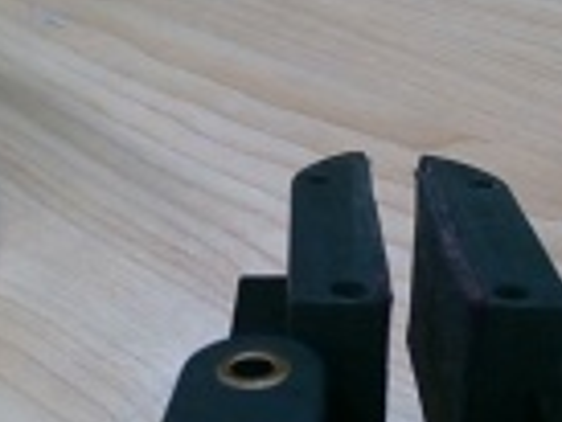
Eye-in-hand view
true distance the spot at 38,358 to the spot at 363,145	3.8in
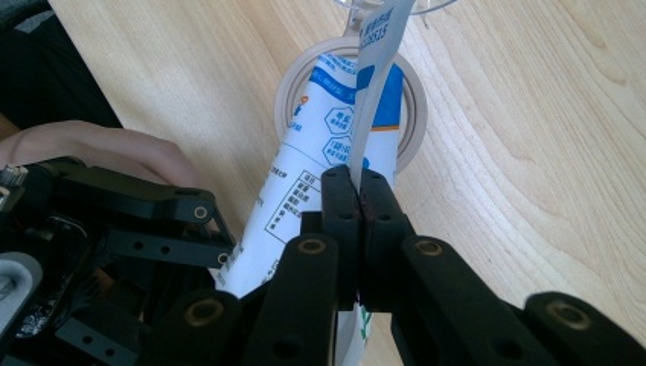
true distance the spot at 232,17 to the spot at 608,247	13.9in
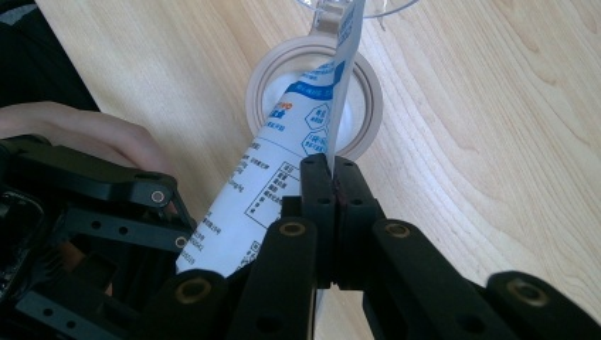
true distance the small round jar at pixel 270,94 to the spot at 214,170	4.2in
